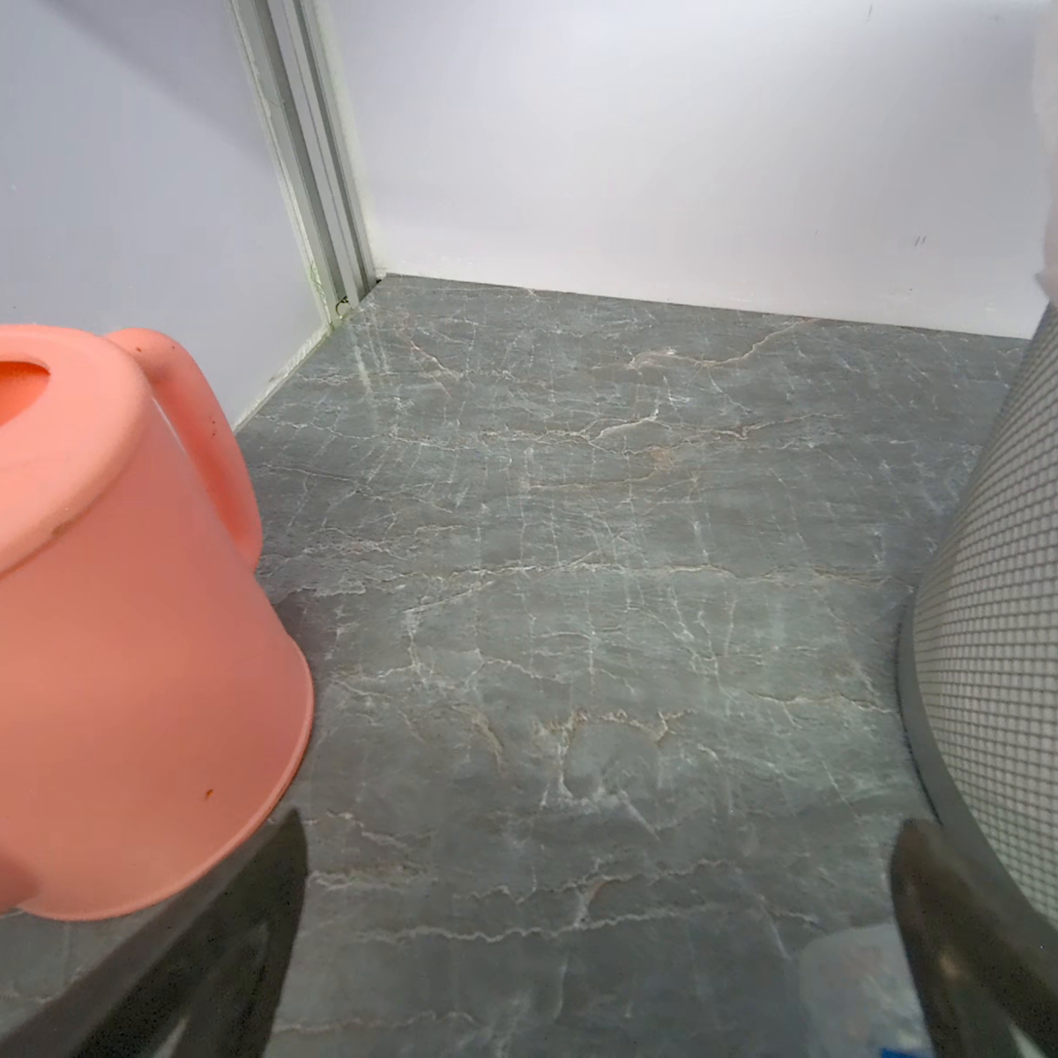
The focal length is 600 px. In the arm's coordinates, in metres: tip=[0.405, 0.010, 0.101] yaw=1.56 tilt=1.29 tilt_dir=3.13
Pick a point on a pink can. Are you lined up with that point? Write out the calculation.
Pink can: pixel (2, 594)
Where the gripper would land if lowered straight down: (576, 1001)
Offset right in the picture ≈ -0.096 m
Offset up in the picture ≈ 0.031 m
Picture right, in the arm's axes = (cos(yaw), sin(yaw)) = (cos(1.56), sin(1.56)) = (0.011, 1.000)
Picture up, in the arm's axes = (-sin(yaw), cos(yaw)) = (-1.000, 0.011)
Move = offset right × picture right + offset up × picture up = -0.096 × (0.011, 1.000) + 0.031 × (-1.000, 0.011) = (-0.032, -0.096) m
Goal = tip + move = (0.405, 0.010) + (-0.032, -0.096) = (0.373, -0.086) m
Distance to move = √((-0.032)² + (-0.096)²) = 0.101 m
Lined up (within 0.02 m)? 0.101 ≥ 0.02, so no
